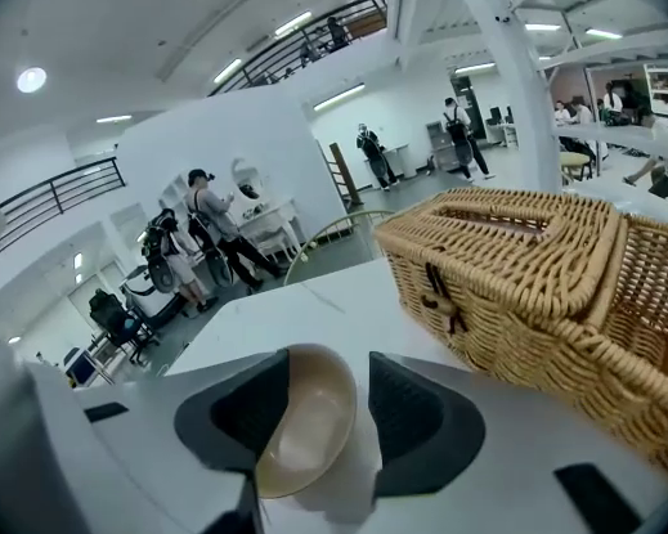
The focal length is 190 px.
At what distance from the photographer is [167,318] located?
2.666 metres

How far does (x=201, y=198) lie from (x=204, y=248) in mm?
519

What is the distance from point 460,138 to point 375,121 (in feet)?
6.528

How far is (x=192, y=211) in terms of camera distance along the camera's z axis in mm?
1640

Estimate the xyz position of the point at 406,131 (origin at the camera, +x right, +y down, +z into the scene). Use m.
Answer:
(1.665, -3.062, 3.726)

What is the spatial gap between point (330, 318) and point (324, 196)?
2325mm

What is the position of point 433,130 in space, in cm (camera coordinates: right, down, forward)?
(227.5, -307.0, 357.0)

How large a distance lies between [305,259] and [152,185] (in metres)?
3.128

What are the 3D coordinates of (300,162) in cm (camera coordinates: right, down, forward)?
(-41.2, -129.5, 220.2)

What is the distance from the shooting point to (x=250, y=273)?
2.270m

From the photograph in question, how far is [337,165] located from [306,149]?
1.490m

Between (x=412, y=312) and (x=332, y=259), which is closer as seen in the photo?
(x=412, y=312)

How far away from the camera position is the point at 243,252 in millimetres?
2053

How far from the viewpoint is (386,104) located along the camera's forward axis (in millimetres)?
3500

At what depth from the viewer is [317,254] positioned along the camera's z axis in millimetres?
2464

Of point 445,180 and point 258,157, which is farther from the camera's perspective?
point 445,180

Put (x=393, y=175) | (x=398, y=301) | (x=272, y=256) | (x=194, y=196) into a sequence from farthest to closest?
(x=393, y=175) > (x=272, y=256) > (x=194, y=196) > (x=398, y=301)

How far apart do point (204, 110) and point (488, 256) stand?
3.347 metres

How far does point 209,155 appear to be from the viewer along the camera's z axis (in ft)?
7.210

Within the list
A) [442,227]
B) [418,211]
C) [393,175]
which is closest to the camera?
[442,227]

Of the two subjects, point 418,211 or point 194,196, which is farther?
point 194,196

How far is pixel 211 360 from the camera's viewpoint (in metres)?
0.273

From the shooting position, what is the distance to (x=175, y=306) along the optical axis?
2.774 meters
